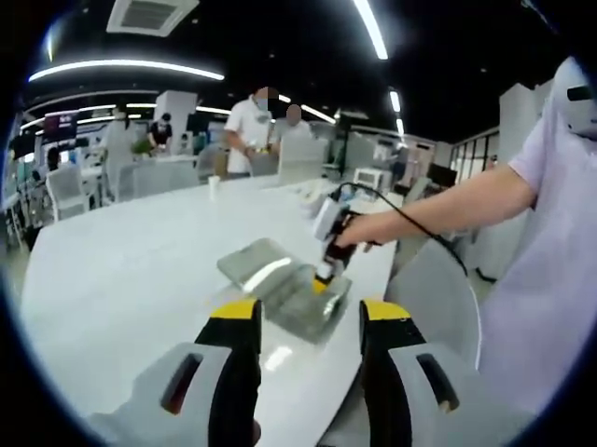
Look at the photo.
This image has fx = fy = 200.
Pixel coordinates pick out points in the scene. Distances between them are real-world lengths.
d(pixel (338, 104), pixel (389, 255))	538 cm
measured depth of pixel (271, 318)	33 cm
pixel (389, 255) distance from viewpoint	63 cm
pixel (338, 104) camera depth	487 cm
